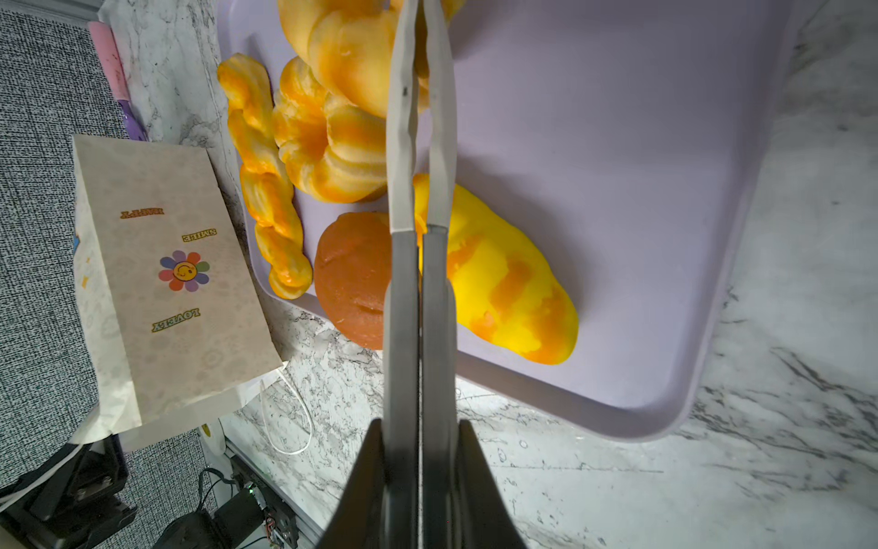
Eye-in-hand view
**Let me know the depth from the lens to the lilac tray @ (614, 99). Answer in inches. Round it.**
5 inches

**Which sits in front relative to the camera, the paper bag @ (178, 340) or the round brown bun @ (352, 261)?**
the round brown bun

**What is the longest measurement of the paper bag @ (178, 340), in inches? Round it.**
10 inches

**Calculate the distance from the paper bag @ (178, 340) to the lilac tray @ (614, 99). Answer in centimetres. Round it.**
37 centimetres

